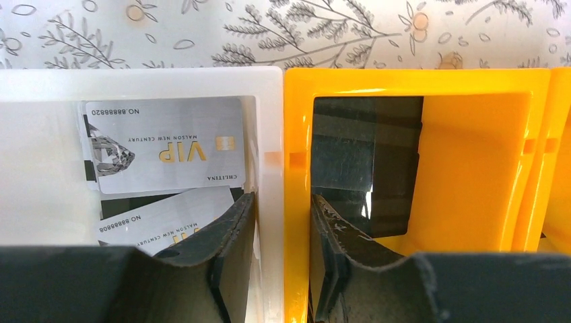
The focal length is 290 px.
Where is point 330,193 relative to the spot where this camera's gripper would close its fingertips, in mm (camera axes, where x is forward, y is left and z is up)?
(52, -32, -1)

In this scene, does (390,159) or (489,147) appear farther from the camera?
(390,159)

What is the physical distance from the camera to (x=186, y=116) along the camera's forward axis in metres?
0.173

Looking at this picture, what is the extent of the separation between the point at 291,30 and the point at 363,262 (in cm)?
16.1

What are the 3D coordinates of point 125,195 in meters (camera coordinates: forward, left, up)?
(0.179, 0.100, -0.019)

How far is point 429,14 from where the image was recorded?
182 millimetres

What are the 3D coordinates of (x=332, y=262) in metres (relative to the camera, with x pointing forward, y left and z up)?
(0.064, -0.010, -0.022)

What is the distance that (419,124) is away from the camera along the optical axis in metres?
0.199

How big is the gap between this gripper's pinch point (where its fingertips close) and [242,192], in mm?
46

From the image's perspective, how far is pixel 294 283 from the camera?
133mm

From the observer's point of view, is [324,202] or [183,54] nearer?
[324,202]

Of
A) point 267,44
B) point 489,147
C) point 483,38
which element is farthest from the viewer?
point 483,38

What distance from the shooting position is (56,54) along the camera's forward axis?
0.505 ft

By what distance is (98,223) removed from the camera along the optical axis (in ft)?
0.593

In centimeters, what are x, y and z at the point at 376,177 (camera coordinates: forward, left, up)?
(20.4, -6.3, -0.9)

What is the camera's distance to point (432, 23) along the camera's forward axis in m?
0.184

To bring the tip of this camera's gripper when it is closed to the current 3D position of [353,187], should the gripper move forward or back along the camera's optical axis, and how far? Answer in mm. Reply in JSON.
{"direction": "forward", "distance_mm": 54}

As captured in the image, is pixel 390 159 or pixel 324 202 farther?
pixel 390 159

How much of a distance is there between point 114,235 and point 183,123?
0.085 meters

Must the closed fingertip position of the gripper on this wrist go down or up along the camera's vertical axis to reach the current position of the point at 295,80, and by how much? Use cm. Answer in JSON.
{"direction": "up", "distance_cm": 5.0}

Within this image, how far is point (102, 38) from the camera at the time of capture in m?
0.156

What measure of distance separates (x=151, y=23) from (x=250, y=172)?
0.101m

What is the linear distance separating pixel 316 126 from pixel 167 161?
0.096m

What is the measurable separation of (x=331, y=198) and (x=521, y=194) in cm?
10.5

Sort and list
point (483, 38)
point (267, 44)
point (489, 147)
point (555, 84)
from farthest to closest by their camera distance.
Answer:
1. point (483, 38)
2. point (267, 44)
3. point (489, 147)
4. point (555, 84)

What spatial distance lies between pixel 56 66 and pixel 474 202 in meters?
0.242

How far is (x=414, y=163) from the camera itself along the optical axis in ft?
0.676
